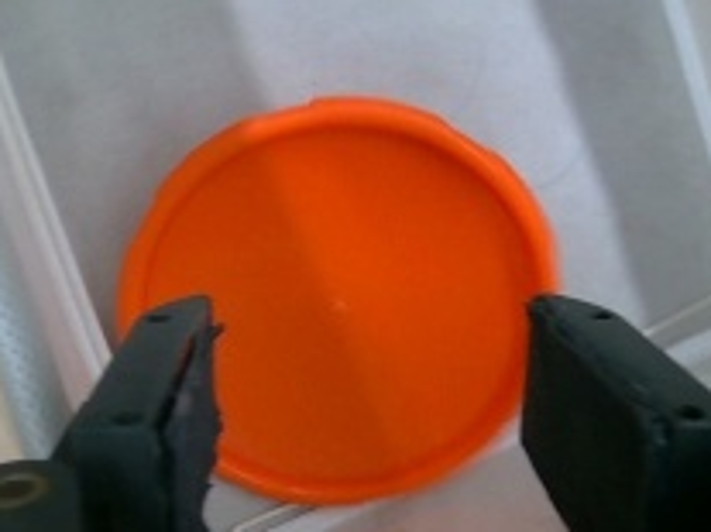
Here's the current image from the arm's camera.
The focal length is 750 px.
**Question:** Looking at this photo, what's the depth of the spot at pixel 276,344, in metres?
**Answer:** 0.236

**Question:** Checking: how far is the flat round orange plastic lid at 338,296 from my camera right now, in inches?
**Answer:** 9.4

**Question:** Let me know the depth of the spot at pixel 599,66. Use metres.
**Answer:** 0.322

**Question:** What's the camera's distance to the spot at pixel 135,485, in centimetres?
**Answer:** 7.0

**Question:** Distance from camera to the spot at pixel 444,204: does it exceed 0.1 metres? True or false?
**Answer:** true

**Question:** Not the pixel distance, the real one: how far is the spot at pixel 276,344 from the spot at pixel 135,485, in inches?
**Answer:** 6.5

